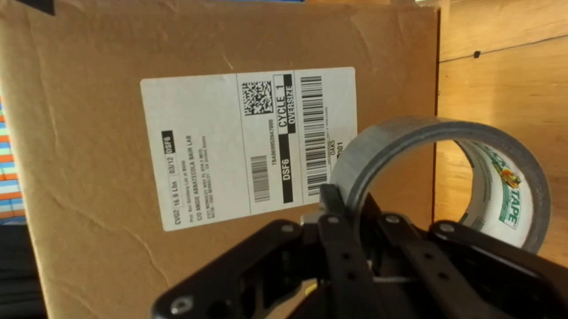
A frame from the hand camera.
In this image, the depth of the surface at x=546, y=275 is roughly 9.5 cm.
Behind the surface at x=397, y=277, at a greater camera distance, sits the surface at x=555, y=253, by 10.6 cm.
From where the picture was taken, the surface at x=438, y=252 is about 10.0 cm away.
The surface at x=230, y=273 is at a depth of 9.6 cm.
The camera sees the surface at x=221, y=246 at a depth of 23.4 cm.
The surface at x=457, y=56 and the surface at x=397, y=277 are 22.2 cm apart.
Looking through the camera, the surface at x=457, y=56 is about 25.8 cm away.
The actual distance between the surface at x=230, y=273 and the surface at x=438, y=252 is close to 6.3 cm.
